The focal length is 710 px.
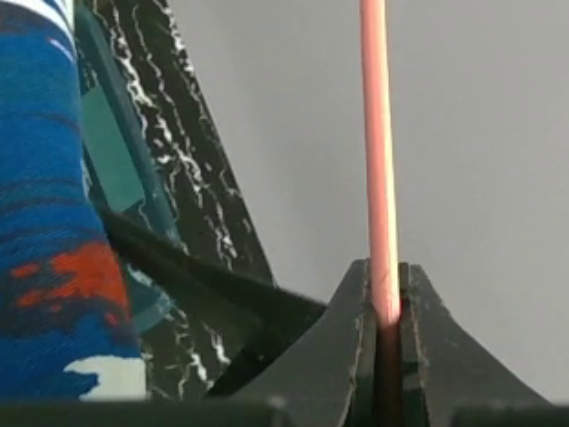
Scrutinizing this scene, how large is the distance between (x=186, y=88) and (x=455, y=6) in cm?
36.0

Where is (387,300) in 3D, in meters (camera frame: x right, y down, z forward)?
(0.017, 0.014, 0.116)

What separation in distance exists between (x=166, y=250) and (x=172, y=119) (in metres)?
0.682

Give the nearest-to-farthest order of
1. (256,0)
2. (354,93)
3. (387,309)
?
(387,309) < (354,93) < (256,0)

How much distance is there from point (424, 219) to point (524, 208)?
118 mm

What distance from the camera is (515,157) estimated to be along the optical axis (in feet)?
2.308

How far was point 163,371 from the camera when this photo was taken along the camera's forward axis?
2.428 feet

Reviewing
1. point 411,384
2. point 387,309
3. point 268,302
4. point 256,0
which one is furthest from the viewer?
point 256,0

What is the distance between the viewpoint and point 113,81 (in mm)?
728

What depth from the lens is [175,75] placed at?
914 millimetres

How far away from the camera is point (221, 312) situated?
210 millimetres

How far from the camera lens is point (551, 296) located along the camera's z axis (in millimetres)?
697

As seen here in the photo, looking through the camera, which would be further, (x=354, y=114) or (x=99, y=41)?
(x=354, y=114)

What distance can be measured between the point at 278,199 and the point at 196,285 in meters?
0.699

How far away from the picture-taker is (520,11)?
68.1 cm

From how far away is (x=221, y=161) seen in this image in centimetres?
91.2

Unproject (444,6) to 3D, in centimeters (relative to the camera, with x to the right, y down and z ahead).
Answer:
(16.9, -22.0, 73.3)

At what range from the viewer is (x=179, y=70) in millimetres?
921

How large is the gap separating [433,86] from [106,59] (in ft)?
1.096

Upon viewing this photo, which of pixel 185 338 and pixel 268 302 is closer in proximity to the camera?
pixel 268 302

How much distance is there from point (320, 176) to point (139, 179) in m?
0.235

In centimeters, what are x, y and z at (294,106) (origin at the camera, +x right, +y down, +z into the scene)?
(1.4, -13.0, 87.6)

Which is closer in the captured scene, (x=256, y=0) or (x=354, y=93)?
(x=354, y=93)
